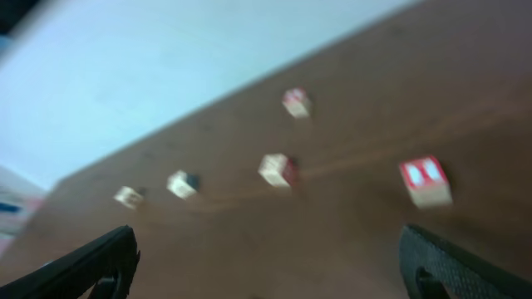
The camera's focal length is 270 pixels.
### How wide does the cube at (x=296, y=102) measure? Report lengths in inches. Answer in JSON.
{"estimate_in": 1.5}

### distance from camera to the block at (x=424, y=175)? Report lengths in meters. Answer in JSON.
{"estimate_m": 0.239}

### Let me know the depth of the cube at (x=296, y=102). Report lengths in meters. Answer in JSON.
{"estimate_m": 0.438}

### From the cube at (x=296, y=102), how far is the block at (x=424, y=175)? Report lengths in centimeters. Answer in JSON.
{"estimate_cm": 24.0}

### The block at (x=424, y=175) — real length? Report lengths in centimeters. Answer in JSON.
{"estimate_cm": 4.5}

